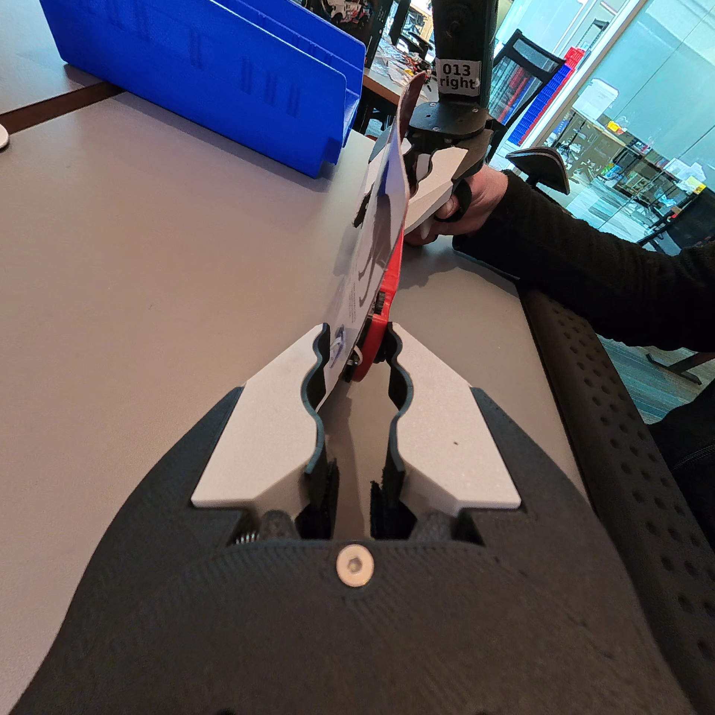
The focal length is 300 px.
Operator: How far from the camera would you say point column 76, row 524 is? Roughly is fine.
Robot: Point column 76, row 524 has a depth from the camera of 5 inches.
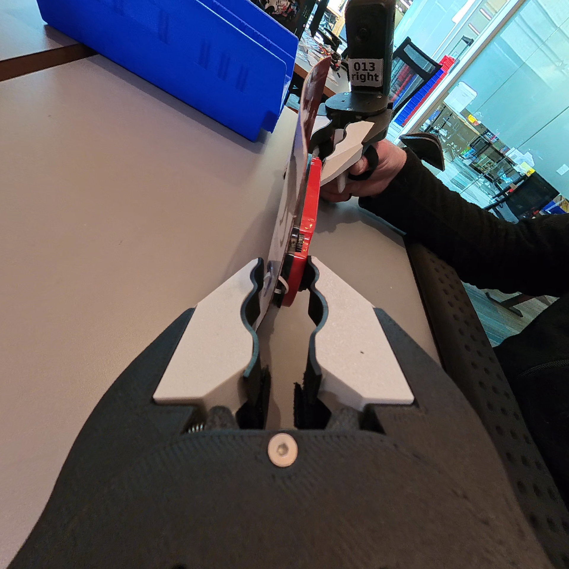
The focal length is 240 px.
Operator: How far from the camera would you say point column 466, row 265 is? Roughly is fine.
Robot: Point column 466, row 265 has a depth from the camera of 16 inches.
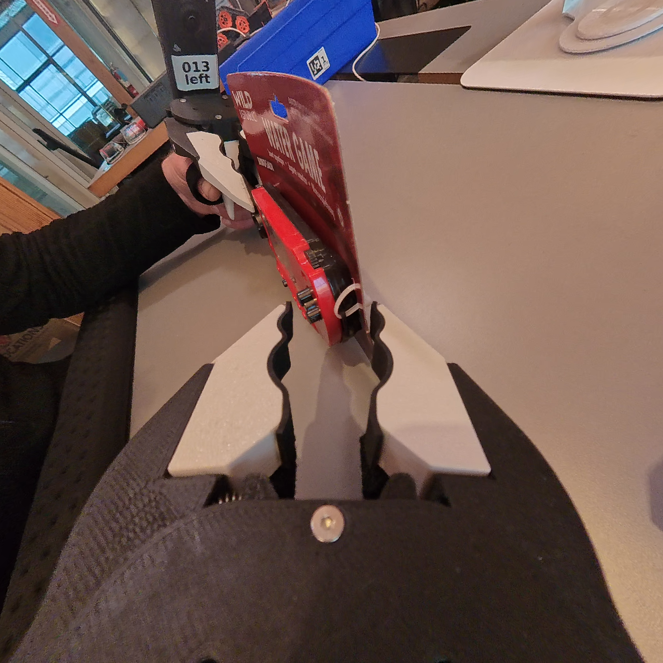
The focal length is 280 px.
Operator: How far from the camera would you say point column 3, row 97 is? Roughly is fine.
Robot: Point column 3, row 97 has a depth from the camera of 148 inches.
